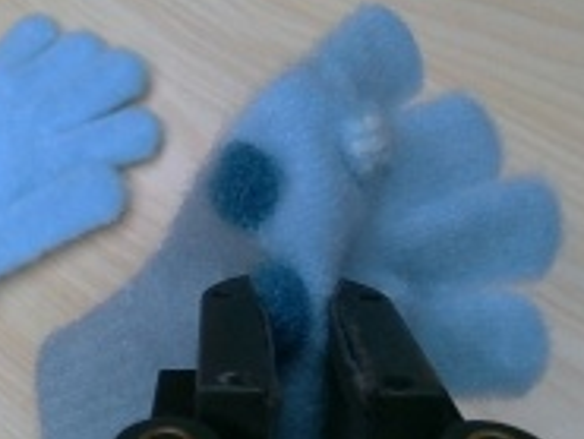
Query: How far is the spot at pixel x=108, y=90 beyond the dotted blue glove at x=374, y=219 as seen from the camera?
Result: Close to 0.133 m.
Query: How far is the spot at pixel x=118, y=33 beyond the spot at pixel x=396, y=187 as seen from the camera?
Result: Close to 0.151 m.
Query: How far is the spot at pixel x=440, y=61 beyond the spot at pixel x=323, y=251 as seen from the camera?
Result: Close to 0.165 m.
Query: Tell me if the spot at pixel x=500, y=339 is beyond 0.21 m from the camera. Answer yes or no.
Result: No
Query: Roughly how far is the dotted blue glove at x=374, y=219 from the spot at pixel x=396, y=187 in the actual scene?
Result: Just about 0.006 m.
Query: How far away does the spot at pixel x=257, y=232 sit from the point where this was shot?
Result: Around 0.088 m.
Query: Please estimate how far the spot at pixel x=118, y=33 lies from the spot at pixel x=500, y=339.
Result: 0.199 m or so.
